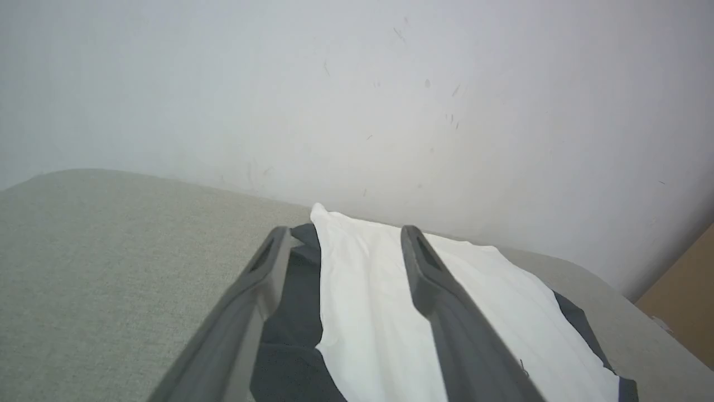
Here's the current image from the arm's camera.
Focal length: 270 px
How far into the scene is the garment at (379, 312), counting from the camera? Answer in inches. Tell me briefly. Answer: The z-distance from the camera to the garment at (379, 312) is 11.1 inches.
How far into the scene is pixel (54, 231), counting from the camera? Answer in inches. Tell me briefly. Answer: The z-distance from the camera to pixel (54, 231) is 11.2 inches.
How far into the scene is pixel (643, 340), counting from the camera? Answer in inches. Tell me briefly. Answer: The z-distance from the camera to pixel (643, 340) is 14.8 inches.
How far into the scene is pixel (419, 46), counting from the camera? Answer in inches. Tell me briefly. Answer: The z-distance from the camera to pixel (419, 46) is 21.0 inches.
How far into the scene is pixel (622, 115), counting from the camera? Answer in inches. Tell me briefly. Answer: The z-distance from the camera to pixel (622, 115) is 24.8 inches.
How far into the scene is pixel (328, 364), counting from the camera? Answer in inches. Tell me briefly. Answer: The z-distance from the camera to pixel (328, 364) is 8.5 inches.
